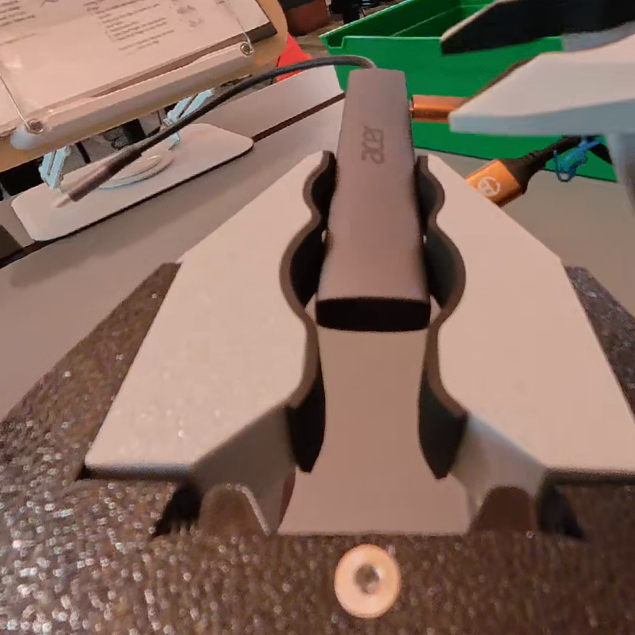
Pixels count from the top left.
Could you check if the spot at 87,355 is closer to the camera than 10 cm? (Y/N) Y.
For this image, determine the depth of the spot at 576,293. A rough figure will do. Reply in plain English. From where the picture was taken, the spot at 576,293 is about 9 cm away.
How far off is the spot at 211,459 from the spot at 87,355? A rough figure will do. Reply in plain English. The real-world distance between the spot at 87,355 and the spot at 211,459 is approximately 3 cm.
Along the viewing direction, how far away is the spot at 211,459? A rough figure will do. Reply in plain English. From where the picture was taken, the spot at 211,459 is about 7 cm away.
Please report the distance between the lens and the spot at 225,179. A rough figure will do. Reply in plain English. The spot at 225,179 lies at roughly 50 cm from the camera.
